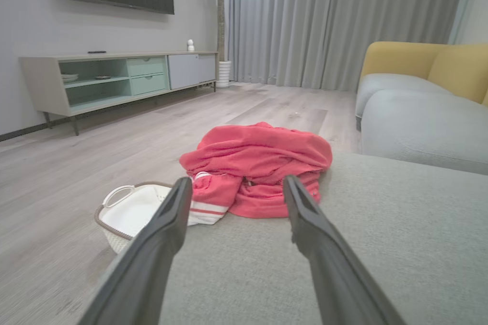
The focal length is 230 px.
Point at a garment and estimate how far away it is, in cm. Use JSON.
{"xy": [243, 159], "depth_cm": 32.9}
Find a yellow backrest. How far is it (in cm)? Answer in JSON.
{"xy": [465, 65], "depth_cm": 153.7}
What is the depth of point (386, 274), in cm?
23.2
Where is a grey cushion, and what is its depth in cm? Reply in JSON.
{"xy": [439, 130], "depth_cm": 70.4}
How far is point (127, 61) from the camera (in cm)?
185.8
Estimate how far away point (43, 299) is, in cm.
58.4
